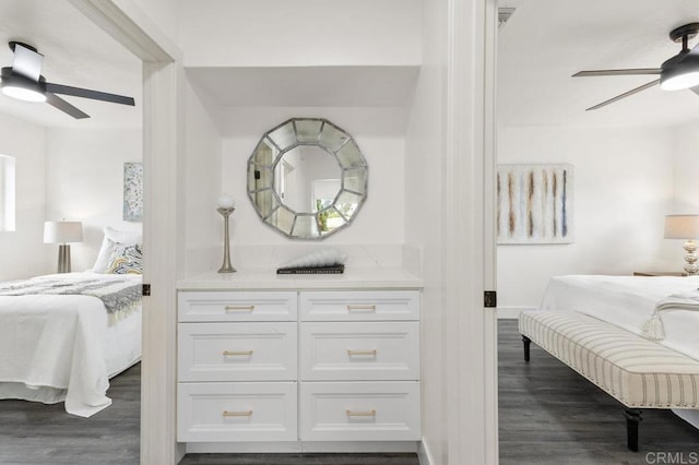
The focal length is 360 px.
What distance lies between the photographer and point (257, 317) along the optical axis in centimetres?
183

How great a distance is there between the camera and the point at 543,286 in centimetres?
459

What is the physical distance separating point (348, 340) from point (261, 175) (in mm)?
1261

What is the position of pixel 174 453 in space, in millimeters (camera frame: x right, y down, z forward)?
(-847, 1068, 1757)

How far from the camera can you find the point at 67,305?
8.15 feet

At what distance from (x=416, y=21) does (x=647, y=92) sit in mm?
2908

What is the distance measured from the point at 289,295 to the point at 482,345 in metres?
0.95

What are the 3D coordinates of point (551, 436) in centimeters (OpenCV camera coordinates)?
(115, 116, 207)

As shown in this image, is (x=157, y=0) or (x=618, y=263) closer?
(x=157, y=0)

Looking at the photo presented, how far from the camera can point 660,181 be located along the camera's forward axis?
4586 mm

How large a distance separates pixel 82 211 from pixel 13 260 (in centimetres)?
87

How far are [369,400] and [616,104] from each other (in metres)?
3.91

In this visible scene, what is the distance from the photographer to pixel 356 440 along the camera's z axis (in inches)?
71.5

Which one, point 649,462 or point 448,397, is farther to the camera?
point 649,462

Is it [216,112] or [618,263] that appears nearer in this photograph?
[216,112]

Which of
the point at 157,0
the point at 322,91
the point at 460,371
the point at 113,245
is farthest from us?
the point at 113,245

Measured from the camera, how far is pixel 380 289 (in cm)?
184

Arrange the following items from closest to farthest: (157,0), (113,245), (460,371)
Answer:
(460,371) < (157,0) < (113,245)

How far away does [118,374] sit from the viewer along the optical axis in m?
2.91

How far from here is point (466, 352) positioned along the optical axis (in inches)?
50.6

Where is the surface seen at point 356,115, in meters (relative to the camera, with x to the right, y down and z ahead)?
(0.05, -0.79, 2.45)

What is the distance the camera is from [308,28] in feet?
6.19

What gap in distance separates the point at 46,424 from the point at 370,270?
2182 millimetres
